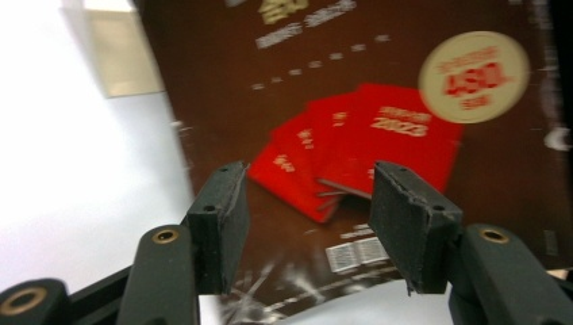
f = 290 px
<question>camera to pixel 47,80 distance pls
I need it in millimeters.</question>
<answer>233 mm</answer>
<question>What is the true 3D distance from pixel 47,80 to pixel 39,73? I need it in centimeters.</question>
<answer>1.0 cm</answer>
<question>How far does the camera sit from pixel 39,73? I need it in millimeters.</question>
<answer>235 mm</answer>
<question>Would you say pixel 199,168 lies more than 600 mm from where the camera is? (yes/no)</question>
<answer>no</answer>
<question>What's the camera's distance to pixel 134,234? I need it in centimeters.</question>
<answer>18.4 cm</answer>
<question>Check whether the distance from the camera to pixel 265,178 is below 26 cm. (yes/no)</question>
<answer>yes</answer>
